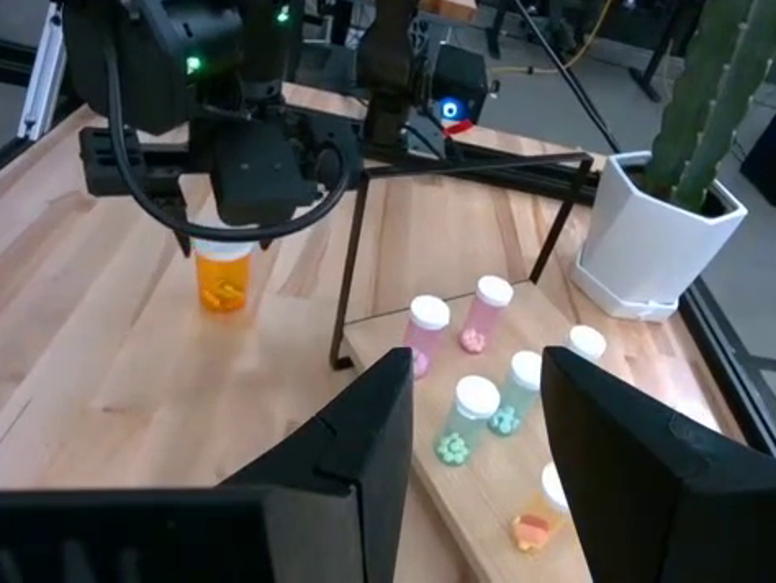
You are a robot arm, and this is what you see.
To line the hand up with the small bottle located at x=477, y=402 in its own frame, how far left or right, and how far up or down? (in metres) right 0.012 m, down 0.112 m
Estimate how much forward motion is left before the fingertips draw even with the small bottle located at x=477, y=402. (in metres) approx. 0.162 m
